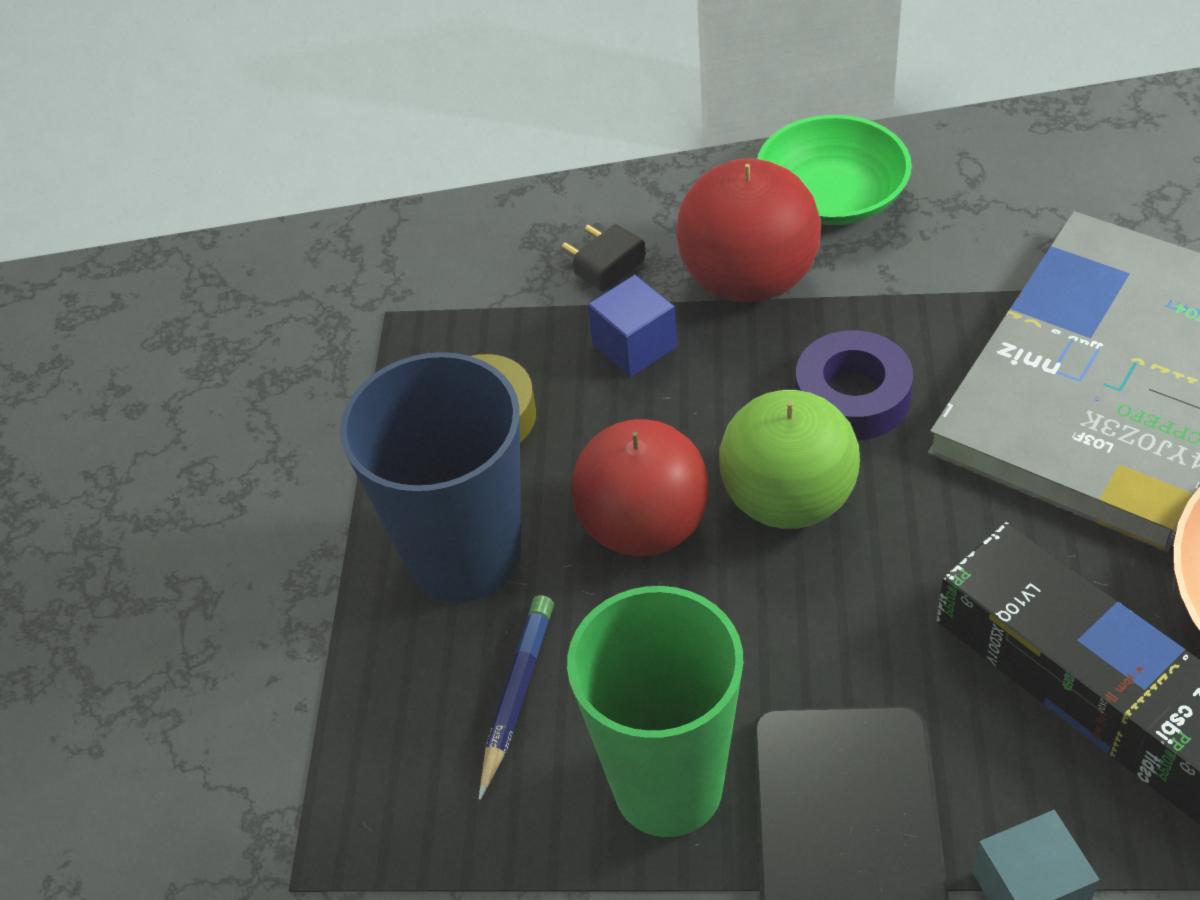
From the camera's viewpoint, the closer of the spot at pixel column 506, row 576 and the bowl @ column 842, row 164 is the spot at pixel column 506, row 576.
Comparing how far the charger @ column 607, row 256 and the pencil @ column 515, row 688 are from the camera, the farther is the charger.
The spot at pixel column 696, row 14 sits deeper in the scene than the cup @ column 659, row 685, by 189.4 cm.
